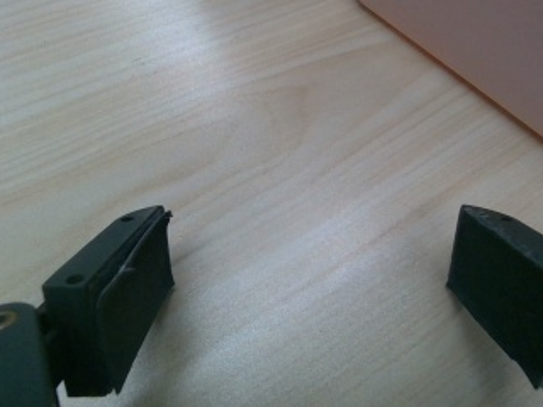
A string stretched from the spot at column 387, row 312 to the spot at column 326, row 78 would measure 90 mm.
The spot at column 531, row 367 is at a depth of 66 mm.
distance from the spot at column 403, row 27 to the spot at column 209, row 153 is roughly 96 mm
